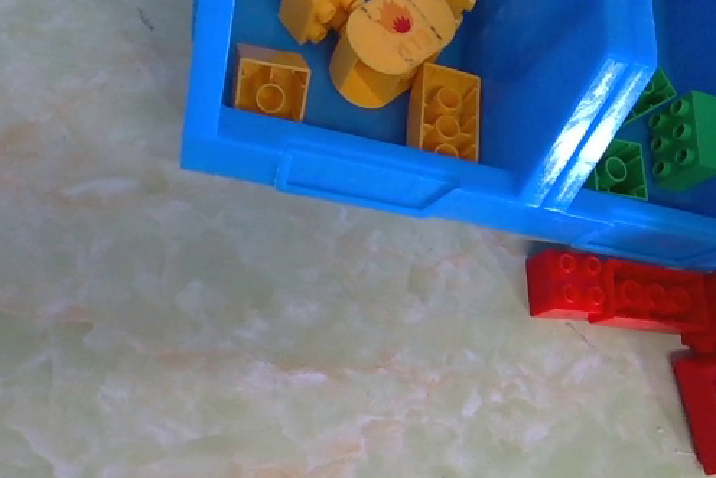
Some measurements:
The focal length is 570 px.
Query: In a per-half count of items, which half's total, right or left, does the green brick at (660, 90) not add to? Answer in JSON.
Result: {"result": "left"}
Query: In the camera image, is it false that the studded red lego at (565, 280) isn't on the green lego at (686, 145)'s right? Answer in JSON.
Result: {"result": "no"}
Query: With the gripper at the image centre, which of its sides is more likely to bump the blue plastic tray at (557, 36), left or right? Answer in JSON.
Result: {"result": "right"}
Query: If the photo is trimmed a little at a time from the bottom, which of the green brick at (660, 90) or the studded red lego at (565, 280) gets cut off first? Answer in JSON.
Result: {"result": "the studded red lego"}
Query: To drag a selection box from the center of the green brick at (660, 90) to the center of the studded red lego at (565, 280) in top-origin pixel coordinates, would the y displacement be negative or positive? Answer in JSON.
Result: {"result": "positive"}
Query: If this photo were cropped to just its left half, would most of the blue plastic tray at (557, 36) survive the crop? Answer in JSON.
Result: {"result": "no"}
